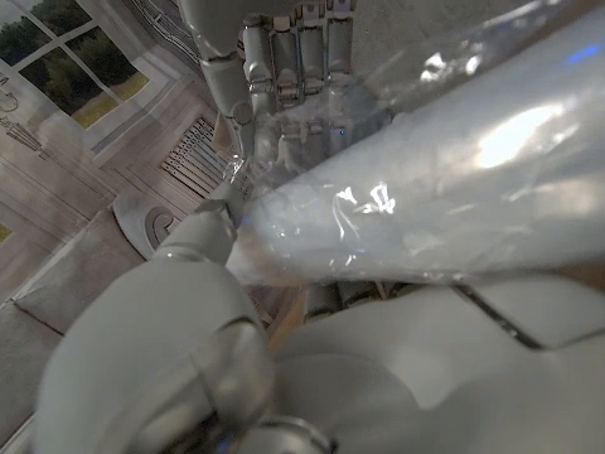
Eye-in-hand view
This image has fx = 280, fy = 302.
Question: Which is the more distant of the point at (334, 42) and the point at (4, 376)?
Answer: point at (4, 376)

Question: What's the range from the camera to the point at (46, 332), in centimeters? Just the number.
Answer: 47.5

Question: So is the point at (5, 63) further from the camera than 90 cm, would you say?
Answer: No

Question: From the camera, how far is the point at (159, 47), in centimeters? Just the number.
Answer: 64.2

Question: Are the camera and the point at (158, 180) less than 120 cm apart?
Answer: Yes

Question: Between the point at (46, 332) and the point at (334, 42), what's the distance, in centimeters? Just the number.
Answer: 59.2

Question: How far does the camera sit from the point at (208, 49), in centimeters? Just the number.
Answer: 16.2

